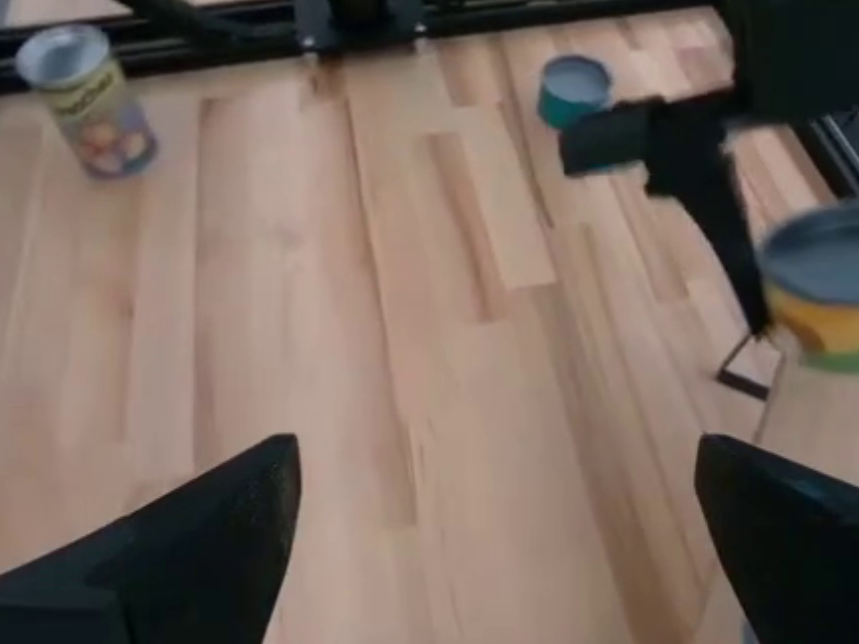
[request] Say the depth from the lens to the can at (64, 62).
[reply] Approximately 48.7 cm.
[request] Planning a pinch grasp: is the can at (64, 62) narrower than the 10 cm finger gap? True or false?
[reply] True.
